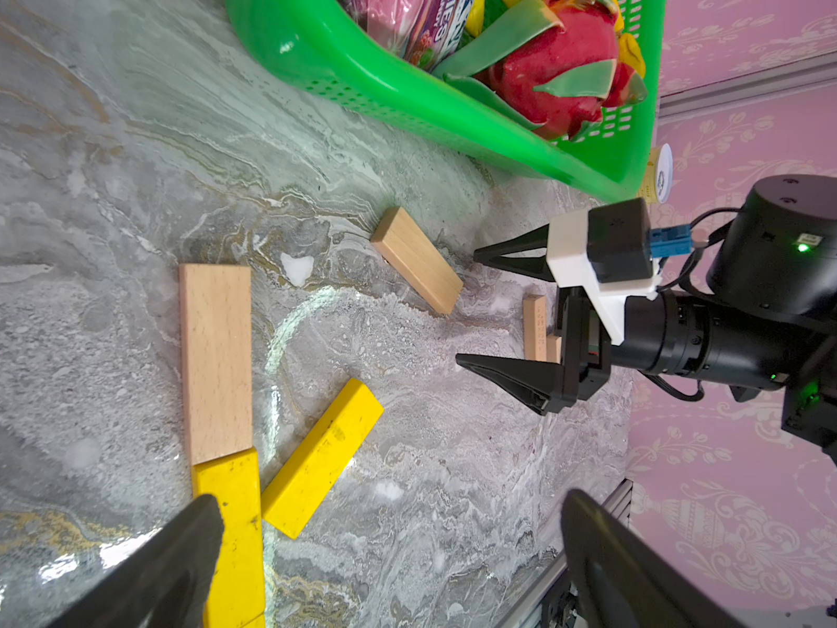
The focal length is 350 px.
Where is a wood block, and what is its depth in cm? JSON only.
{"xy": [401, 240], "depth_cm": 24.2}
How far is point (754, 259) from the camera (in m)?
0.20
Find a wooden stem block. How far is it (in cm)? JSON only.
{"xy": [533, 306], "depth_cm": 37.8}
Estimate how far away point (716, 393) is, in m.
0.67
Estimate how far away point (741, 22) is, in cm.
48.0
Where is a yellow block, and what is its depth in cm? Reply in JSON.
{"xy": [296, 491], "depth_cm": 20.6}
